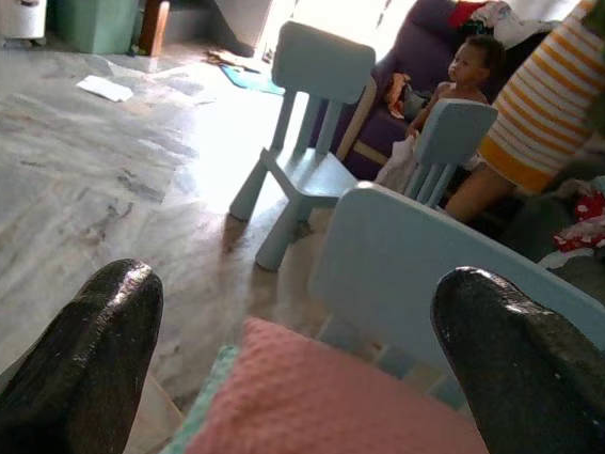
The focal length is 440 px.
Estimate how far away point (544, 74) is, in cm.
133.6
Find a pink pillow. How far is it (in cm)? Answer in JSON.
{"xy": [308, 429], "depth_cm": 47.0}
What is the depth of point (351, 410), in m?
0.50
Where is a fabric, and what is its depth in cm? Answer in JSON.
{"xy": [535, 138], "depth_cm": 139.3}
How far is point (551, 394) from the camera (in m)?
0.07
